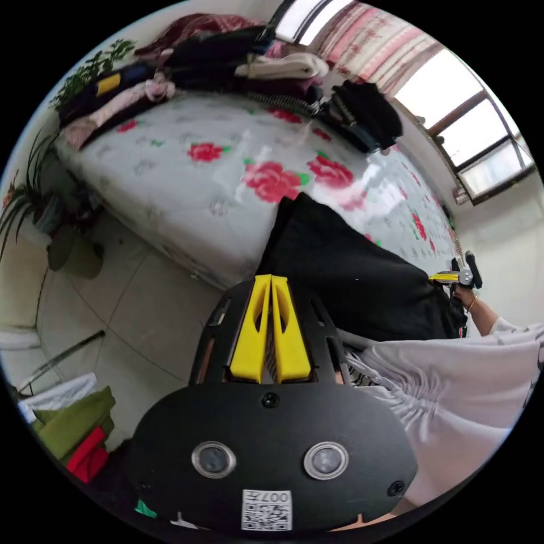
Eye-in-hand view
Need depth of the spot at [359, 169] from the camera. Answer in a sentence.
It's roughly 39.8 centimeters from the lens.
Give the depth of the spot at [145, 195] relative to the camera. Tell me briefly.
18.5 centimeters.
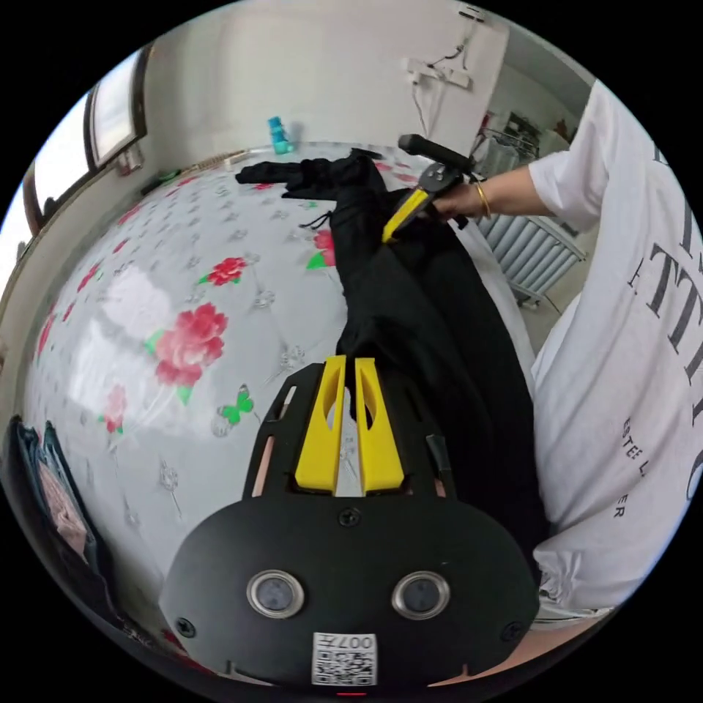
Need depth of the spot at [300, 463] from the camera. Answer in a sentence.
It's roughly 6.5 centimeters from the lens.
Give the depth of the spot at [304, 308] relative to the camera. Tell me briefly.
28.1 centimeters.
